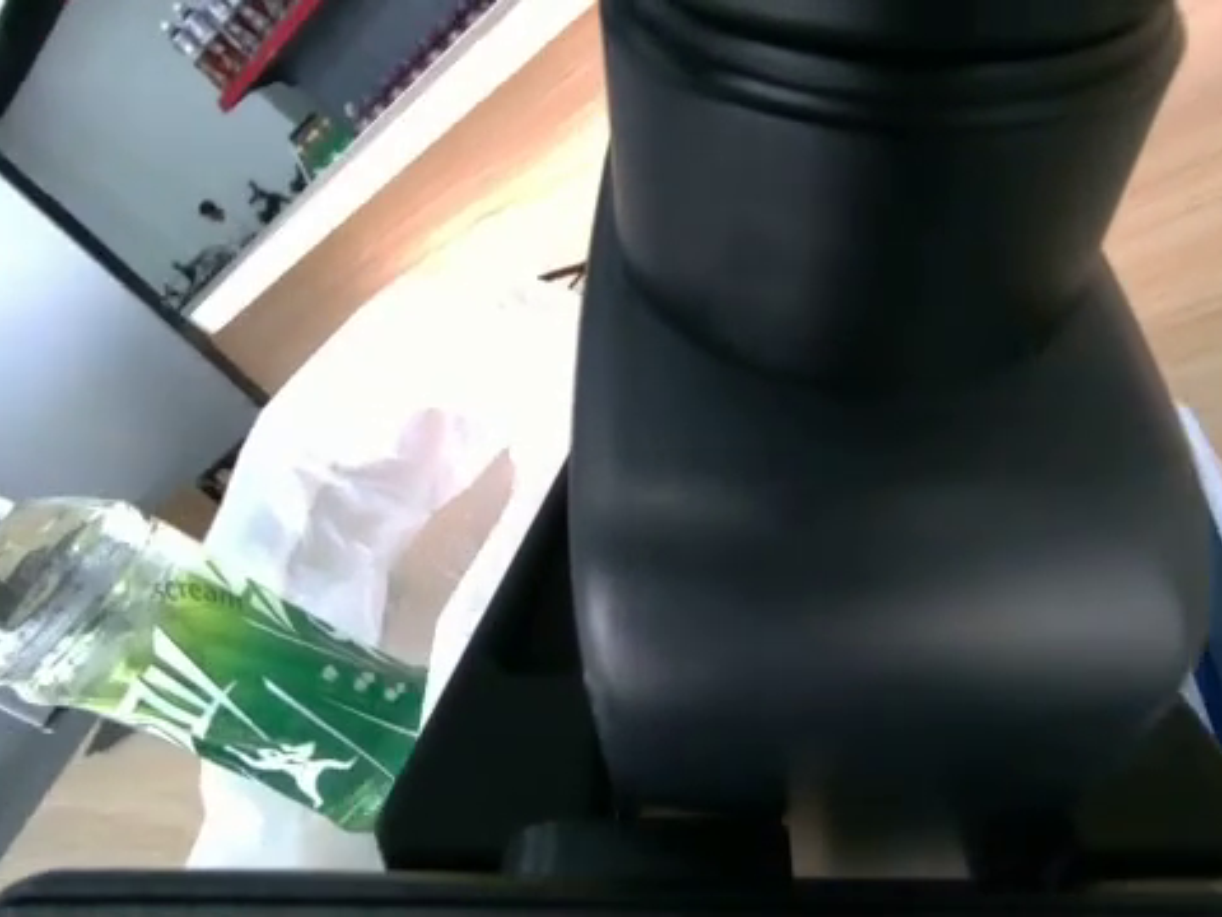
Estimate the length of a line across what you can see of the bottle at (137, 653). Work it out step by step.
Actual span ≈ 6.0 cm
Edges: (112, 717), (184, 538)
Span in pixels = √((184 - 112)² + (717 - 538)²) = 193 px
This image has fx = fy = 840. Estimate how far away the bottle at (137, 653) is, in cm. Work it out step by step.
Depth = focal length · actual span / span in pixels = 840 · 6.0 / 193 = 26.1 cm
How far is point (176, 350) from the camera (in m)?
0.586
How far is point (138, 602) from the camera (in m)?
0.260
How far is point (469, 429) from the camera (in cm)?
40.3
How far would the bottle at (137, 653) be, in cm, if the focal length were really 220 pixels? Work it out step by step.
Depth = focal length · actual span / span in pixels = 220 · 6.0 / 193 = 6.8 cm
